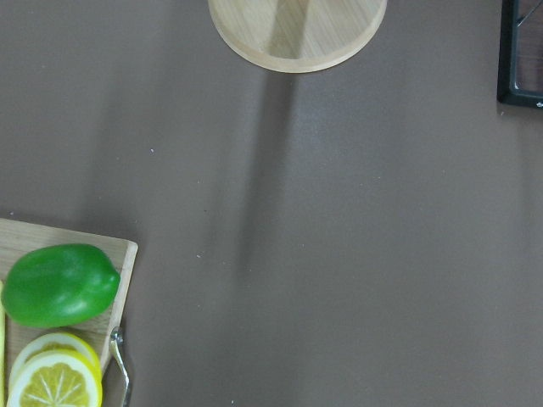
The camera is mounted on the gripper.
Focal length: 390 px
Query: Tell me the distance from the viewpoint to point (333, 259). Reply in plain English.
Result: Point (333, 259) has a depth from the camera of 28.9 cm.
